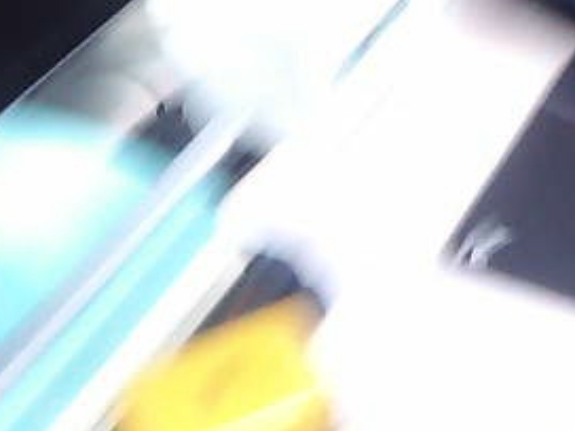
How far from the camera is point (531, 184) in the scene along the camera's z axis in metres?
0.62

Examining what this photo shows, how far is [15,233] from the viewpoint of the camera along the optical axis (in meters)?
0.53

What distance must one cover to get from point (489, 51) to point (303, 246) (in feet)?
0.79

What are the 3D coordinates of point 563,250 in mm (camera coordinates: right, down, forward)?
(168, 21, 579)

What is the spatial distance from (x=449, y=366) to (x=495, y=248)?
89 millimetres

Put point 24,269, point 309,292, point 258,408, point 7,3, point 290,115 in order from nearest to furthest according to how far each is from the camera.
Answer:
point 258,408 < point 7,3 < point 24,269 < point 309,292 < point 290,115

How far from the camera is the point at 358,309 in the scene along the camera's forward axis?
1.900ft

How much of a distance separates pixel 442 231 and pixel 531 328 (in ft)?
0.30

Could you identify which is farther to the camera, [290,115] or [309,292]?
[290,115]

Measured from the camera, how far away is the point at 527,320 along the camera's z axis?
55.0cm

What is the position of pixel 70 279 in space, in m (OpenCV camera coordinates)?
(-0.109, 0.032, 0.493)

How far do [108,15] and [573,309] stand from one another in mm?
307

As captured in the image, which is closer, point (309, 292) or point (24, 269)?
point (24, 269)

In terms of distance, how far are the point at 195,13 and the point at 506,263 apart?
0.27 meters

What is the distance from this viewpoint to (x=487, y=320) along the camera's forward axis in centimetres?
55.6

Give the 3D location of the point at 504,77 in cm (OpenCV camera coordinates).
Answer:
(16.3, -10.4, 70.8)

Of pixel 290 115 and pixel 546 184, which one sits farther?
pixel 290 115

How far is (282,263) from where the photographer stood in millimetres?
556

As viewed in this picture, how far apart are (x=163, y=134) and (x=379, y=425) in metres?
0.29

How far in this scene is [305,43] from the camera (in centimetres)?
61.2

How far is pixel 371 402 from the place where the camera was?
53.2cm

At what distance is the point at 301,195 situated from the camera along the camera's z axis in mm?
656

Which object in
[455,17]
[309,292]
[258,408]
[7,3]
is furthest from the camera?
[455,17]
